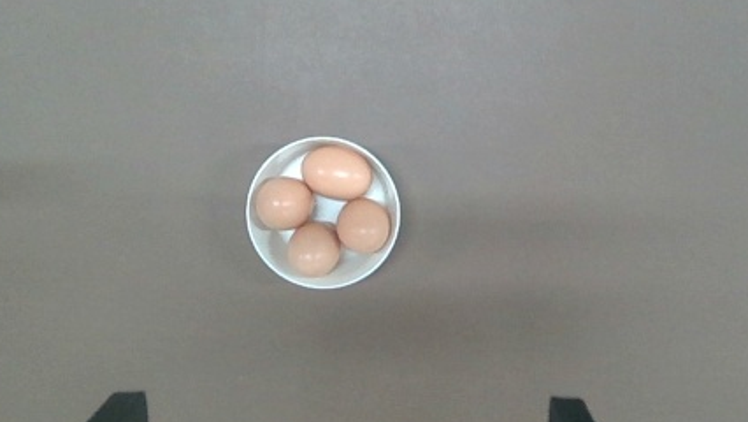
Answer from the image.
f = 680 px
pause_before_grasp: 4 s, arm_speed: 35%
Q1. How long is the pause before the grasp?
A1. 4 seconds

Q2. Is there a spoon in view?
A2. No, there is no spoon in view.

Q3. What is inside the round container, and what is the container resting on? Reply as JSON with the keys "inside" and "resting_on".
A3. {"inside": "brown eggs", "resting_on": "a plain grey-brown surface"}

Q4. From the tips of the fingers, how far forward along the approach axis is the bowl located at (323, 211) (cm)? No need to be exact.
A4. 40

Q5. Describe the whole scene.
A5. A round white dish holding brown eggs sits on a plain grey-brown surface. The rest of the surface is empty apart from some soft shadows. Two dark tips, probably the gripper's, show at the bottom edge.

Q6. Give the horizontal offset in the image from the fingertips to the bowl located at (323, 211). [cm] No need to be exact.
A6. 5 to the left

